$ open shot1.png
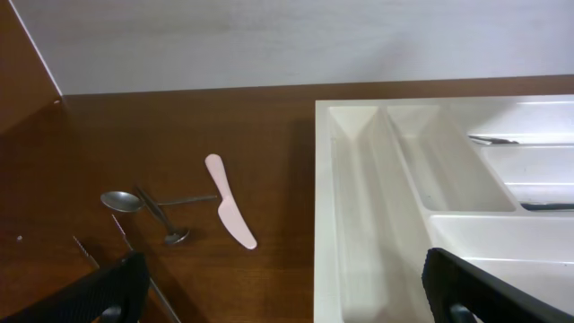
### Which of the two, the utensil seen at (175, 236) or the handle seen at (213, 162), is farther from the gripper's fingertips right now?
handle

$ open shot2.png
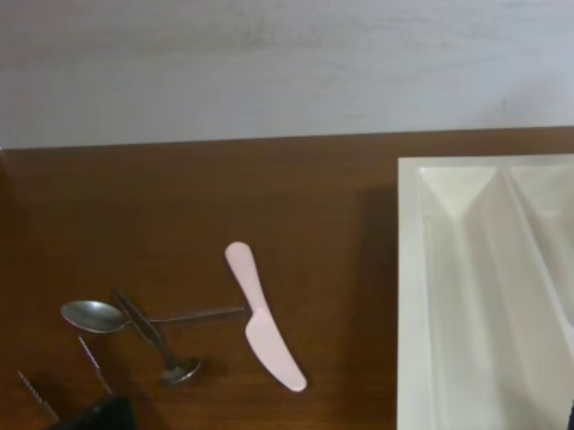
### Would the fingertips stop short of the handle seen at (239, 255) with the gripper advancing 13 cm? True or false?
True

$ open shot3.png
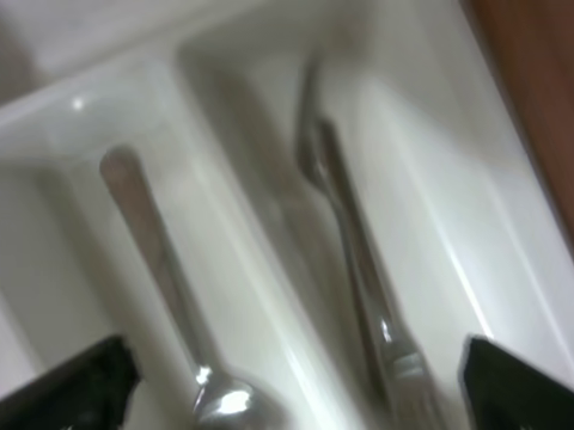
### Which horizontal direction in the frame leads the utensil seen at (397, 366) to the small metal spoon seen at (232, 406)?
left

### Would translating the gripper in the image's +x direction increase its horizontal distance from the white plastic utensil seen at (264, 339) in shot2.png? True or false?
True

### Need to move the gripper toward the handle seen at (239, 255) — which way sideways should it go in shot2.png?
left

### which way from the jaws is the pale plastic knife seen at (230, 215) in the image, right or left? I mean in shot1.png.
left

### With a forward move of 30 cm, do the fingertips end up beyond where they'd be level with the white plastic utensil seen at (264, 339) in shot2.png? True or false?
True

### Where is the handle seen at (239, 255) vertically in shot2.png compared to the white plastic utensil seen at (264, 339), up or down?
up

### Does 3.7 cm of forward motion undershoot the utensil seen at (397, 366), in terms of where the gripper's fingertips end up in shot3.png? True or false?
True

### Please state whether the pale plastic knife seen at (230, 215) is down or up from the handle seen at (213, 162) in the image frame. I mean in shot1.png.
down

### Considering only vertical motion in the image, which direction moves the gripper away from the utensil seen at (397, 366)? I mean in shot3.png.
up

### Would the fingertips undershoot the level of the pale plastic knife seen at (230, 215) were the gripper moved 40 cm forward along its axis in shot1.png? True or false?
False

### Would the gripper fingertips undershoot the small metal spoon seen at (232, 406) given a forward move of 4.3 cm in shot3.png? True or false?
True

